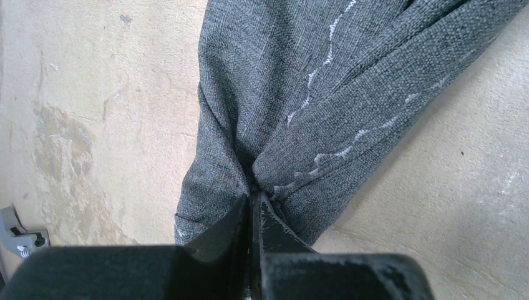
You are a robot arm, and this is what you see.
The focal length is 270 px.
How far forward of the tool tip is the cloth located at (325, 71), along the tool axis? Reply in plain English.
Looking down the gripper's axis, the fingertips are behind the cloth by 2.6cm.
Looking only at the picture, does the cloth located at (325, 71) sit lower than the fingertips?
No.
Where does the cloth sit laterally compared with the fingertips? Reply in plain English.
The left-right offset of the cloth with respect to the end effector is 3.4cm to the right.
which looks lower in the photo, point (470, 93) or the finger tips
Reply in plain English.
The finger tips are lower in the photo.
